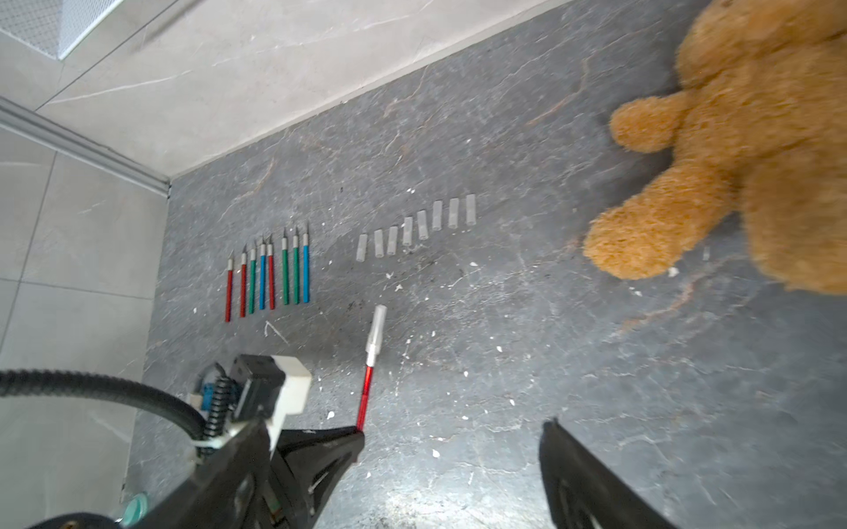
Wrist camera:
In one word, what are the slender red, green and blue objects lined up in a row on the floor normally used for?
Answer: Writing
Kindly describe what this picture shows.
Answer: The picture shows a grey marbled floor on which slender coloured sticks and small pale caps are laid out in rows, with a plush toy at the upper right and black robotic grippers in the foreground, one of them near a red stick with a white cap.
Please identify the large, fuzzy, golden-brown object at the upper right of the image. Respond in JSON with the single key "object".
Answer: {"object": "stuffed toy animal"}
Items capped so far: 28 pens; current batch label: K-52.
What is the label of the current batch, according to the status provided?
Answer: The current batch label is K-52.
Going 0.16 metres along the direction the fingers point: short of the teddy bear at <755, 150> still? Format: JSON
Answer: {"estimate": true}
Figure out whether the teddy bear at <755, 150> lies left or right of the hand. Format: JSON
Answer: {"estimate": "right"}
